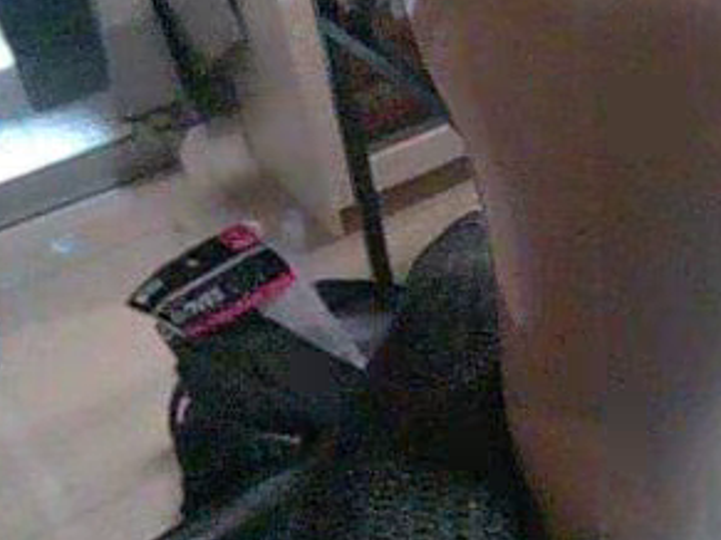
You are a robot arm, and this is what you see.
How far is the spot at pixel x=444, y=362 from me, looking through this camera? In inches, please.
2.7 in.
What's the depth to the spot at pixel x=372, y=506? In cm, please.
6.3 cm.
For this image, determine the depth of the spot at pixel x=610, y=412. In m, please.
0.056 m.
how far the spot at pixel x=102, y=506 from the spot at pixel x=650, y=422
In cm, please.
117.4 cm.
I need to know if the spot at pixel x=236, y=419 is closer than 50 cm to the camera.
No.
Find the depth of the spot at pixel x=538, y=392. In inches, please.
2.3 in.
